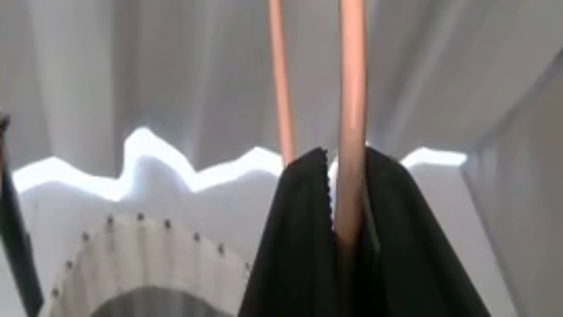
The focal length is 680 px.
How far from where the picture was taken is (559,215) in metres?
1.308

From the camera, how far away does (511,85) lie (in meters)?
1.321

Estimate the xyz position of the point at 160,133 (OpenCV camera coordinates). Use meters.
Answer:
(-0.240, -0.049, 1.349)

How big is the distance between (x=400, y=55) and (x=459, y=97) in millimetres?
195

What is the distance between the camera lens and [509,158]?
4.758ft

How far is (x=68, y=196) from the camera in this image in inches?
52.21

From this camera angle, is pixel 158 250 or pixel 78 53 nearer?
pixel 158 250

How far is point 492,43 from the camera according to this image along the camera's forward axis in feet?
3.980

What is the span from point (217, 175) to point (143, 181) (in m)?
0.151

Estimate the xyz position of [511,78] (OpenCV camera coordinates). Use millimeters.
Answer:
(438, -152, 1303)

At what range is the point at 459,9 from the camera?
1.129 m

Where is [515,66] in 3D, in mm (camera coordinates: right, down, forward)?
(436, -172, 1273)

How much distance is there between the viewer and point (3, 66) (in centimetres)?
107.0

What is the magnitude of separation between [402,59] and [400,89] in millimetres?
91

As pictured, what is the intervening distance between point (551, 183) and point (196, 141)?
70.3 centimetres

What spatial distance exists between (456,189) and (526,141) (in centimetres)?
20.4

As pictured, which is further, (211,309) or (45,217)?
(45,217)

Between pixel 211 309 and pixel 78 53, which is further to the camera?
pixel 78 53

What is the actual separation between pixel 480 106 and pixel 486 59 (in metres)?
0.146

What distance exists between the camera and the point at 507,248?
1.433m

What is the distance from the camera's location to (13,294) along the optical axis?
1188mm
